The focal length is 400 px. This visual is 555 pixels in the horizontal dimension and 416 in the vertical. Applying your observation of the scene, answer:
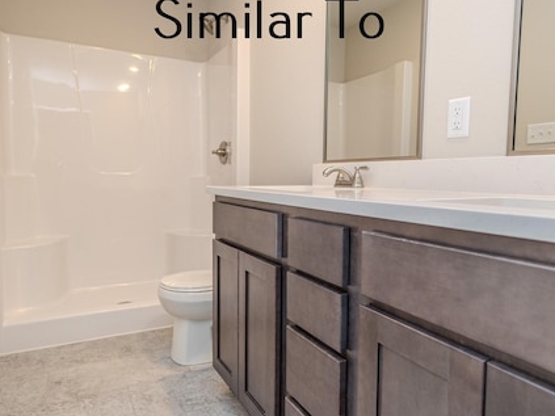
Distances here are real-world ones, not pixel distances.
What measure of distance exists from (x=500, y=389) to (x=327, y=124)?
1425 millimetres

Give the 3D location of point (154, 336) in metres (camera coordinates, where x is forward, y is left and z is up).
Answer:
(2.31, 0.72, -0.74)

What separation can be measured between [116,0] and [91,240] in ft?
5.74

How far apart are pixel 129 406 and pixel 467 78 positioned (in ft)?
5.56

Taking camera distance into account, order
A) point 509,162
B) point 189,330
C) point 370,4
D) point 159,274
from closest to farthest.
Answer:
point 509,162 < point 370,4 < point 189,330 < point 159,274

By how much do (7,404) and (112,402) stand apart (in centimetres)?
41

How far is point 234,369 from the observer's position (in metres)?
1.40

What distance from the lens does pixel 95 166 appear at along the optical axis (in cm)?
285

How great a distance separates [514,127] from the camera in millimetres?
1068

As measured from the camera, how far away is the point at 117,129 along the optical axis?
2.90m

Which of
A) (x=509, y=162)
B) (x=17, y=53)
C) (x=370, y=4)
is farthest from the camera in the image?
(x=17, y=53)

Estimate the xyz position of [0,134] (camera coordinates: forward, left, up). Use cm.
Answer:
(242, 172, 46)

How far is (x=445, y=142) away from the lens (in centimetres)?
127

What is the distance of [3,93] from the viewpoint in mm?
2500

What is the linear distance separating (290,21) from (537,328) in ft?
6.31

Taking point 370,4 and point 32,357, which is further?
point 32,357

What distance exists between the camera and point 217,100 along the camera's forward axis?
9.80ft

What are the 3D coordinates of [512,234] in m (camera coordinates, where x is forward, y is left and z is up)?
(0.51, -0.30, -0.03)

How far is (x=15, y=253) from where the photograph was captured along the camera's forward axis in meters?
2.32

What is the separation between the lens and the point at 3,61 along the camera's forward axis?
2504 mm

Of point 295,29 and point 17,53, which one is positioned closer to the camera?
point 295,29

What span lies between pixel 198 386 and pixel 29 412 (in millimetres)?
651
